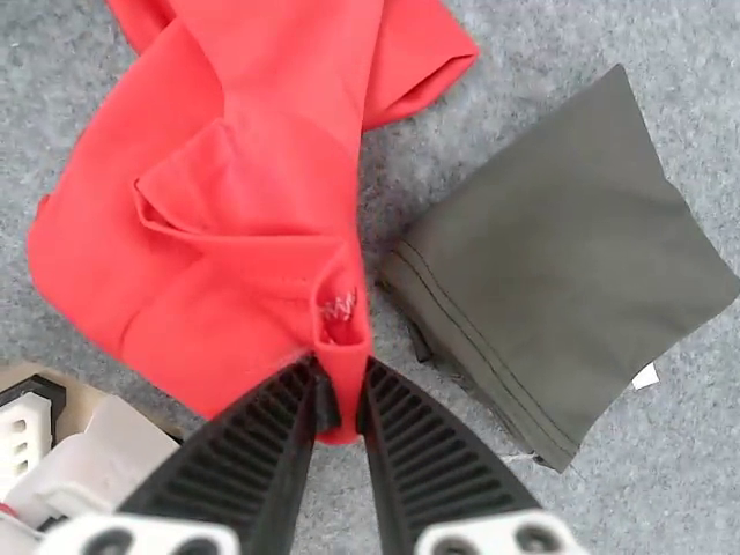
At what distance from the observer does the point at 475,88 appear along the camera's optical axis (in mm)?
263

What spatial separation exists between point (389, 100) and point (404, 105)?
11mm

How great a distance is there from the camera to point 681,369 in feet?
1.124

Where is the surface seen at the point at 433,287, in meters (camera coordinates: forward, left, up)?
(0.236, -0.023, -0.004)

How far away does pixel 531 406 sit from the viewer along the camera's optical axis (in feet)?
0.882

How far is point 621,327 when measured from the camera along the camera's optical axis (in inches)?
11.20

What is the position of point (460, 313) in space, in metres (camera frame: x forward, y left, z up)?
(0.246, -0.037, -0.017)

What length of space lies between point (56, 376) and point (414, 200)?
177mm

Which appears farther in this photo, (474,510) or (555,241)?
(555,241)

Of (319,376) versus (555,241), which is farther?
(555,241)

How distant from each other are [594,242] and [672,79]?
0.117 metres

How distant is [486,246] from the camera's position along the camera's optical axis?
250 millimetres

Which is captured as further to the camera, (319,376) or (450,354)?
(450,354)

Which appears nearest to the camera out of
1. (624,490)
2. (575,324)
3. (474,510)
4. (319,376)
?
(474,510)

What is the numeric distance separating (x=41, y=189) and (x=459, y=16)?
0.202 metres

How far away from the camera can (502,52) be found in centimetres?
26.5

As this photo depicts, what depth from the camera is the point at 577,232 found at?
0.890 feet

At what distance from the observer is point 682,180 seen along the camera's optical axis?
31.9 centimetres

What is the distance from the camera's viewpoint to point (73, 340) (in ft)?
0.713

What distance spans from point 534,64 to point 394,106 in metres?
0.101

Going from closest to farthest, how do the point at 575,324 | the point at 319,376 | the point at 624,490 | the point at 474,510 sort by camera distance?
the point at 474,510 → the point at 319,376 → the point at 575,324 → the point at 624,490

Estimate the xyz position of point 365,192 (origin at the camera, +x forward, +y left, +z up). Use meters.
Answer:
(0.253, 0.008, 0.042)

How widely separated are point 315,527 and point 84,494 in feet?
0.509
